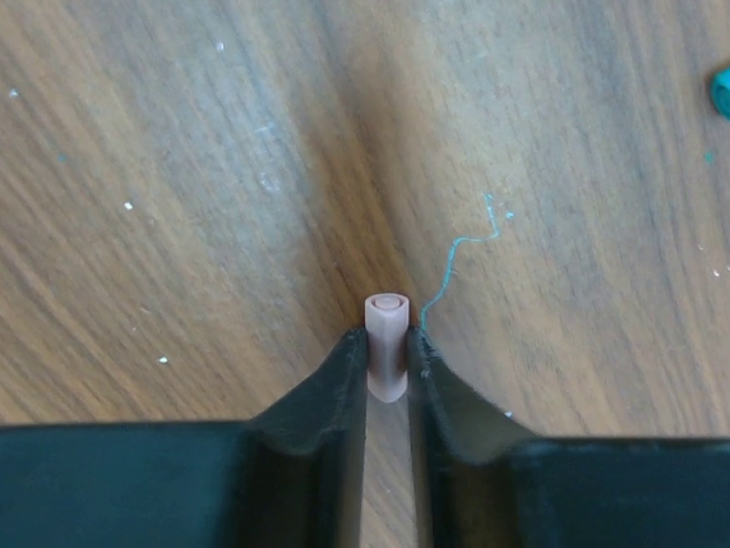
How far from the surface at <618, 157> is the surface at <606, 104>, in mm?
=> 14 mm
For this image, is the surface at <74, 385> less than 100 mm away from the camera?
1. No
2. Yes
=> 1
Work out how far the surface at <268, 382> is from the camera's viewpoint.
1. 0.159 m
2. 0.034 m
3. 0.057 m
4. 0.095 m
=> 1
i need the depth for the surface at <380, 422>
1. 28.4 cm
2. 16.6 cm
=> 2
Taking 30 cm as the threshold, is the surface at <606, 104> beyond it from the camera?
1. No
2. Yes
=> 1
